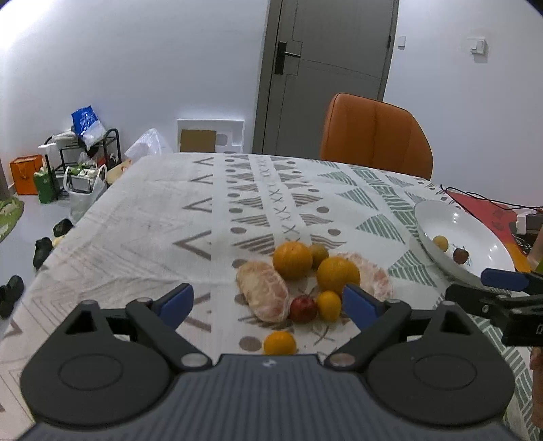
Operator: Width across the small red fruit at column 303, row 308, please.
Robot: About 26 mm, judging by the image.
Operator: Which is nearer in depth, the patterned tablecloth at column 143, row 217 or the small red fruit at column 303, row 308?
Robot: The nearer one is the small red fruit.
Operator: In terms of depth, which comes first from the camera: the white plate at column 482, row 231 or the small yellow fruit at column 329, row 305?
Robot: It looks like the small yellow fruit is nearer.
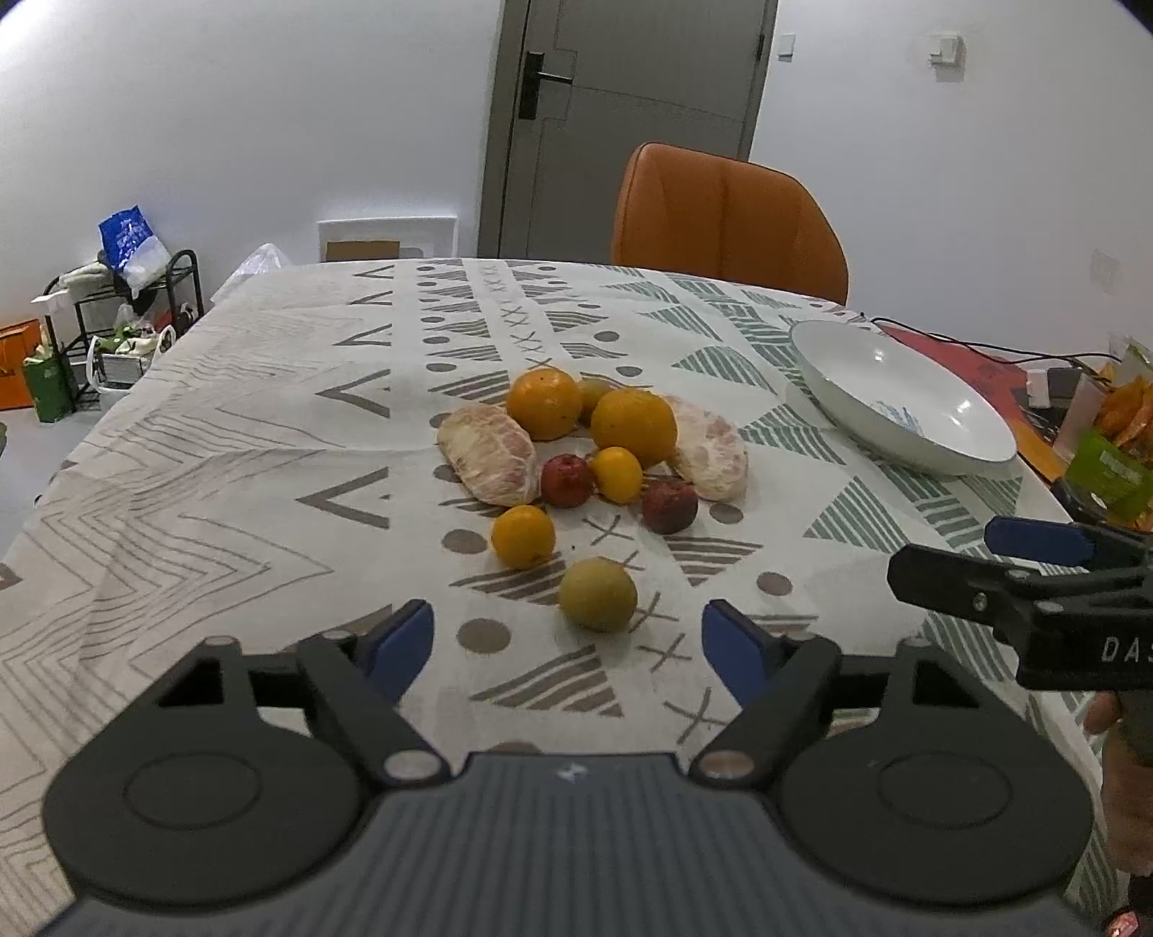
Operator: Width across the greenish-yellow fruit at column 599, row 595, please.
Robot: About 29 mm, judging by the image.
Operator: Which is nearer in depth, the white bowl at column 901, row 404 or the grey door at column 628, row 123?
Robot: The nearer one is the white bowl.
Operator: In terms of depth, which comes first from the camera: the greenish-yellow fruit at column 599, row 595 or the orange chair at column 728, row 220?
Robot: It looks like the greenish-yellow fruit is nearer.
